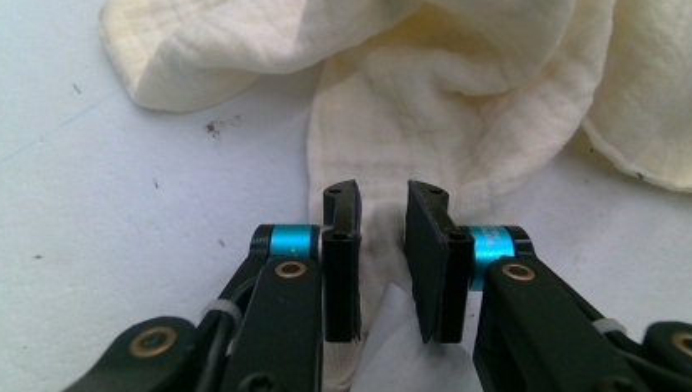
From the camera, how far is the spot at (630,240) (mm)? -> 114 mm
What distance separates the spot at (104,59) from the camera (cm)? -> 14.5 cm
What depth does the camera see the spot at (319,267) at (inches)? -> 2.7 in
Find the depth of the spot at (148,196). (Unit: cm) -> 11.7 cm
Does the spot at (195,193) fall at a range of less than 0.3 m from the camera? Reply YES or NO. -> YES
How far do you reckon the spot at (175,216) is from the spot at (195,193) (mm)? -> 10 mm
